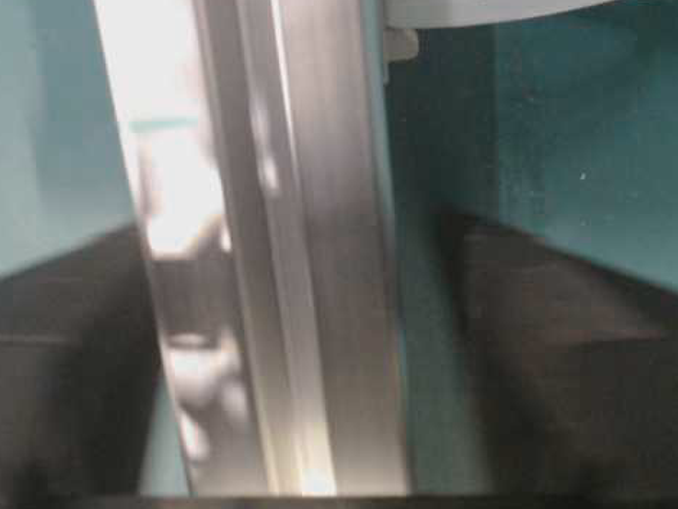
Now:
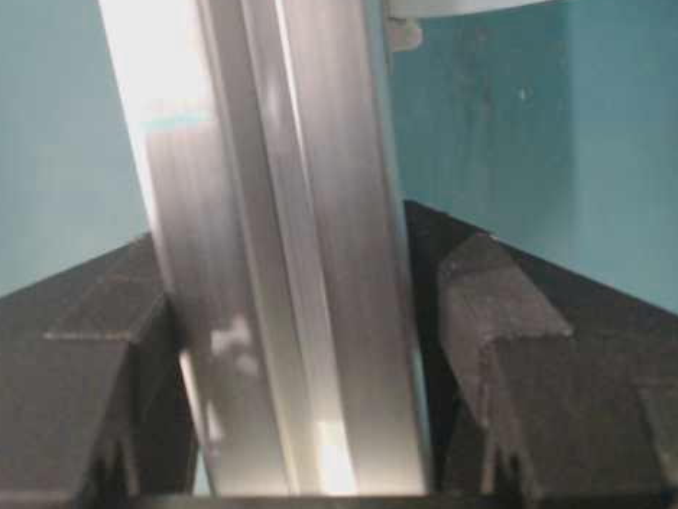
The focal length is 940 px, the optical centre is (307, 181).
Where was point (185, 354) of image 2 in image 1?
moved
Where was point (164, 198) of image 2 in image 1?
moved
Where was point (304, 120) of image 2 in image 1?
moved
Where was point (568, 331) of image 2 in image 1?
on the gripper
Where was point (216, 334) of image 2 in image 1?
moved
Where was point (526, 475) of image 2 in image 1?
on the gripper
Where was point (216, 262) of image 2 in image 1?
moved
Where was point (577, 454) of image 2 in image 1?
on the gripper
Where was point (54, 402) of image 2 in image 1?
on the gripper
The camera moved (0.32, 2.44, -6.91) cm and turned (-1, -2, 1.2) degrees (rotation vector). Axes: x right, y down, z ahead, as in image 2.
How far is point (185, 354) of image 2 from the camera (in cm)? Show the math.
In image 1: it moved, so can't triangulate
Depth: about 11.7 cm
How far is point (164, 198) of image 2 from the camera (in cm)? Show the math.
In image 1: it moved, so can't triangulate
Depth: about 11.3 cm
